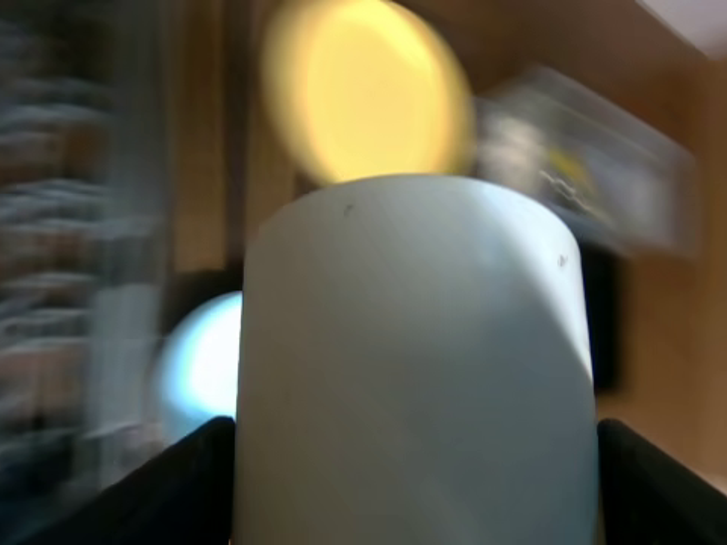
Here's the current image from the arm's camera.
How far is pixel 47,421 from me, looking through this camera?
0.296 m
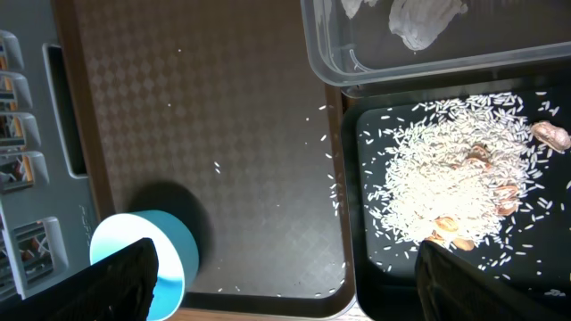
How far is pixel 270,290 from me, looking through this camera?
0.306 m
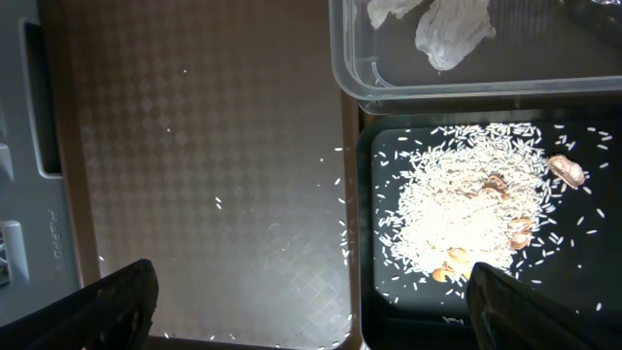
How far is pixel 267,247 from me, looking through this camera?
0.291 m
